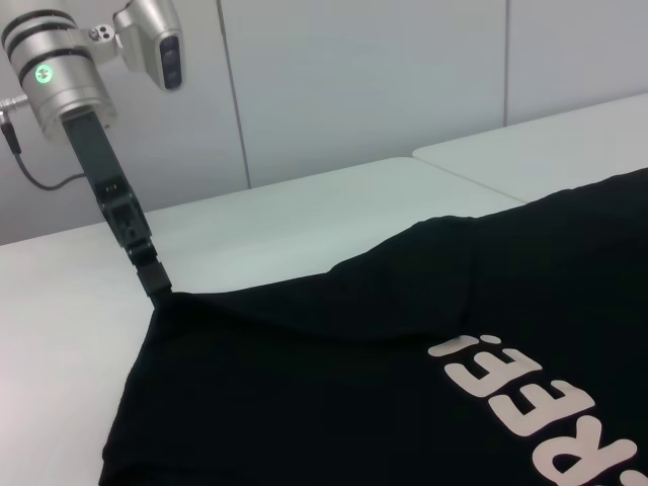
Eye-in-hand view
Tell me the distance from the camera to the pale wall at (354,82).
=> 846 millimetres
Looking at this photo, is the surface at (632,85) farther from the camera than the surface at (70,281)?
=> Yep
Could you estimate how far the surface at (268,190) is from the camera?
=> 770 millimetres
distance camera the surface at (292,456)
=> 337 millimetres
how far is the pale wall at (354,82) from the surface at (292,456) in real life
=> 614 millimetres
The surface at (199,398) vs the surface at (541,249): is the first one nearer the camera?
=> Yep
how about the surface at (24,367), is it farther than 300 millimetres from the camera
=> Yep
